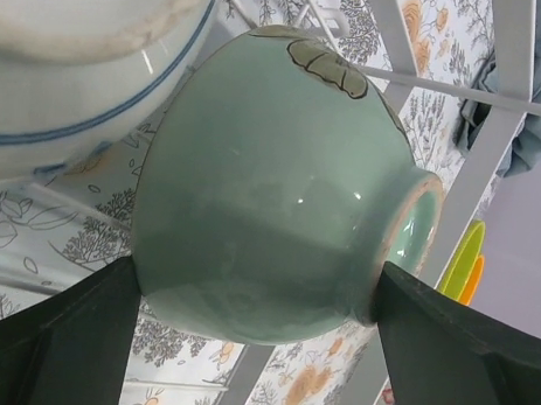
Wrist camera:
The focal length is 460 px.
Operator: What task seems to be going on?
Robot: The gripper seems to be picking up a bowl from a rack or placing it there.
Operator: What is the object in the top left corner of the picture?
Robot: A white bowl with blue bands
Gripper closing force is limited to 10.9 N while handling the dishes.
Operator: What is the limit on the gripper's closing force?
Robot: 10.9 N
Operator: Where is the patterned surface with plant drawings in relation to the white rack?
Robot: The patterned surface is under the white rack.
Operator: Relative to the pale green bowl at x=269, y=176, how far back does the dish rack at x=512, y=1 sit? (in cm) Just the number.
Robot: 4.6
